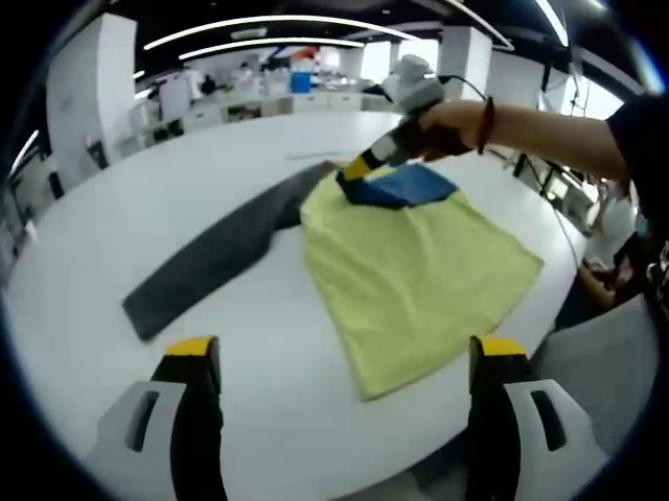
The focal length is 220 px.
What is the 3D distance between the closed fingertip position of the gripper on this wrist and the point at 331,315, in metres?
0.09

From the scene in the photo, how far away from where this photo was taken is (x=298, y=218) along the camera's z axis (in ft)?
1.03

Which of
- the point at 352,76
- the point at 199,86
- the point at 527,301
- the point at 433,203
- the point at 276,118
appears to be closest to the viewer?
the point at 527,301

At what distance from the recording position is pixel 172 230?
11.07 inches

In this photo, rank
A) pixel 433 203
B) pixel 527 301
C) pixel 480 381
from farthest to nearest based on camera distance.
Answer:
pixel 433 203
pixel 527 301
pixel 480 381

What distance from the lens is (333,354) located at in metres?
0.18

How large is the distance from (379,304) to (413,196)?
232 mm

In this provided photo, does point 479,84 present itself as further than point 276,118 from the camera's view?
Yes

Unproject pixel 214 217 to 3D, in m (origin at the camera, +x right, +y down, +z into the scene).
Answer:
(-0.203, -0.044, 0.309)

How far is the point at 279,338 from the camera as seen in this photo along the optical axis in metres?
0.19

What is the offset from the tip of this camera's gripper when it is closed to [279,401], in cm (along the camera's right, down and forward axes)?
(-4.9, 7.7, 1.9)

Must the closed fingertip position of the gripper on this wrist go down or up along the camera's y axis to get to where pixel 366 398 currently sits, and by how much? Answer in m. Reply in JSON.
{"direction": "down", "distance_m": 0.076}

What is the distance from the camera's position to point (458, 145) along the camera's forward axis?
23.1cm

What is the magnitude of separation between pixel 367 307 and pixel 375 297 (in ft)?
0.05

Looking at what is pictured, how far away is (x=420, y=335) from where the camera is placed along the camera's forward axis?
196 millimetres

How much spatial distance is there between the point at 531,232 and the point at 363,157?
1.307 ft

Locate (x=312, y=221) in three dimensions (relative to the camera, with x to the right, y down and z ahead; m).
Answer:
(-0.042, -0.032, 0.302)

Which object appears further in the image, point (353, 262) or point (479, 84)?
point (479, 84)

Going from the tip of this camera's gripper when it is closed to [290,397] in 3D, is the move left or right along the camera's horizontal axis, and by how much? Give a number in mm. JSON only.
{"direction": "left", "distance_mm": 40}

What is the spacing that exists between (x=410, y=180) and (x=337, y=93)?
2.25 metres

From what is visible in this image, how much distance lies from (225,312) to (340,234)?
0.17 metres

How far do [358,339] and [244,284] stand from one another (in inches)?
5.32

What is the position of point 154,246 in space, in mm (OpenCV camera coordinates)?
(-290, 2, 250)

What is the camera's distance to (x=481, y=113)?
0.18 metres

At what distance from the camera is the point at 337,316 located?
8.22 inches

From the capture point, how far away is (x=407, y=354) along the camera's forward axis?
18.2 centimetres

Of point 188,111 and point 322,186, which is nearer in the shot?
point 322,186
